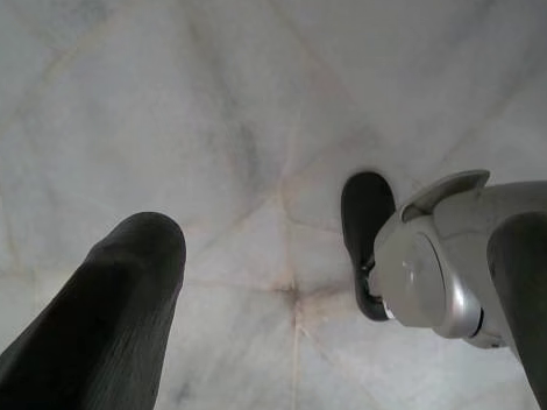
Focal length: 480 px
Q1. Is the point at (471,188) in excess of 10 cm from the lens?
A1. Yes.

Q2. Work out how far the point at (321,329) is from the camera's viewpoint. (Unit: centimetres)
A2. 61.1 cm.

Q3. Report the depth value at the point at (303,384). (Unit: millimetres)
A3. 620 mm.

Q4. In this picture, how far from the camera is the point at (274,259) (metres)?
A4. 0.609 m.

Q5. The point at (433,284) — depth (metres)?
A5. 0.259 m.

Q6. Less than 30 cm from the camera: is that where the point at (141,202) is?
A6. No.

